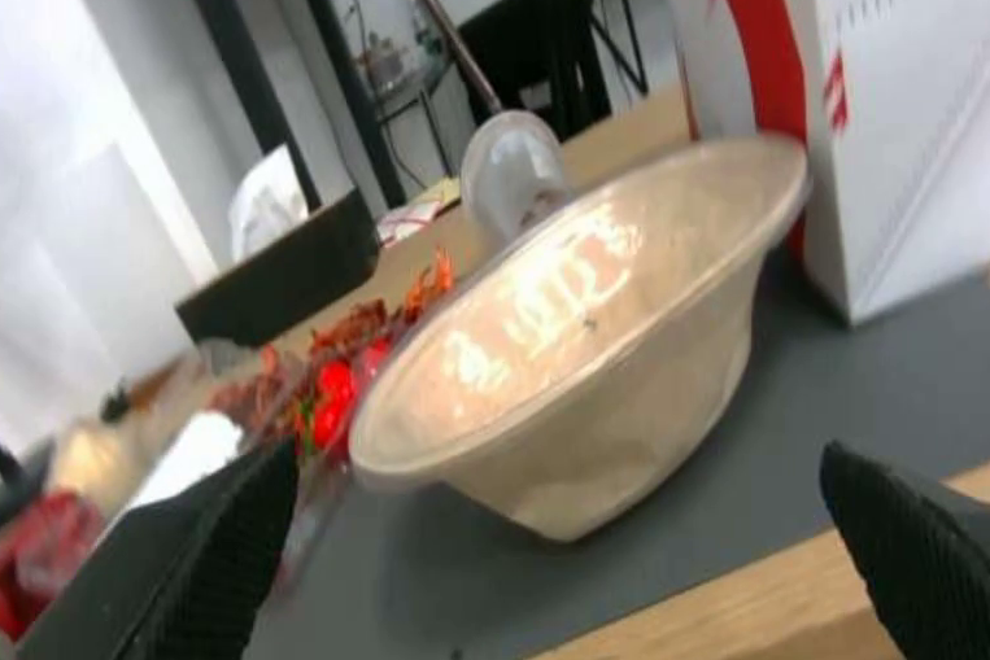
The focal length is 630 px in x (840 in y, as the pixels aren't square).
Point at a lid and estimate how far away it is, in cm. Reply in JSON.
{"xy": [561, 305], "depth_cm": 32.5}
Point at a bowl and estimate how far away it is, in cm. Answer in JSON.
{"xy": [581, 402], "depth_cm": 21.2}
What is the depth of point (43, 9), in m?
0.731
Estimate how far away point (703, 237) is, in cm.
29.9
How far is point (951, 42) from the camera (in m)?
0.236
